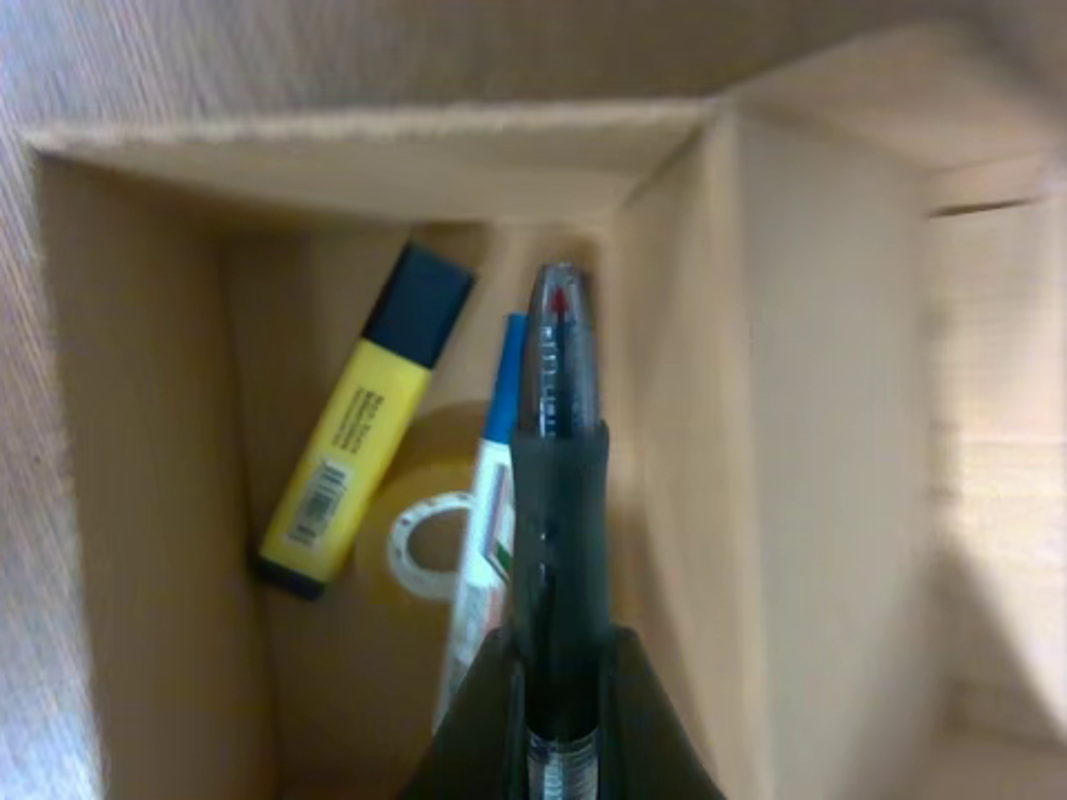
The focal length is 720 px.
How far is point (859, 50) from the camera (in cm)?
25.2
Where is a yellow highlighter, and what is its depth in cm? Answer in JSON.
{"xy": [314, 525], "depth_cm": 22.3}
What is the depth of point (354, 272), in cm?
23.4
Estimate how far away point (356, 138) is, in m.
0.137
